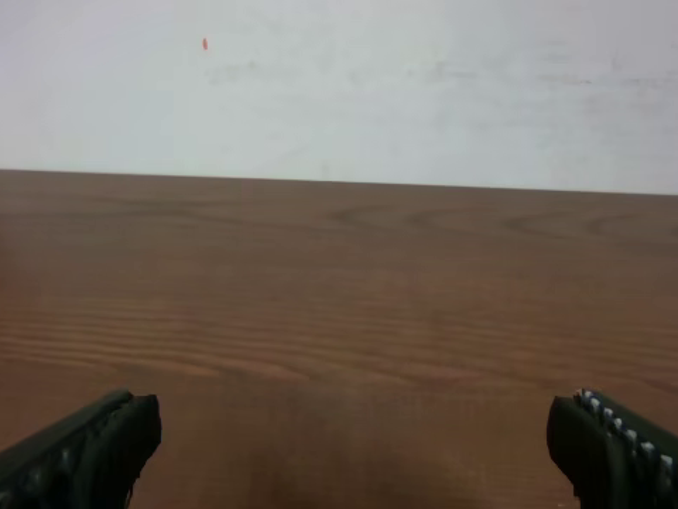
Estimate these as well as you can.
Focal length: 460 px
Point <10, 373> sits 32 cm from the camera.
Point <113, 98> appears at a camera distance of 59 cm.
The camera is separated from point <325, 37> by 53 cm.
Looking through the camera, point <266, 477> is about 26 cm away.
From the viewpoint of this photo, point <677, 153> is 56 cm away.
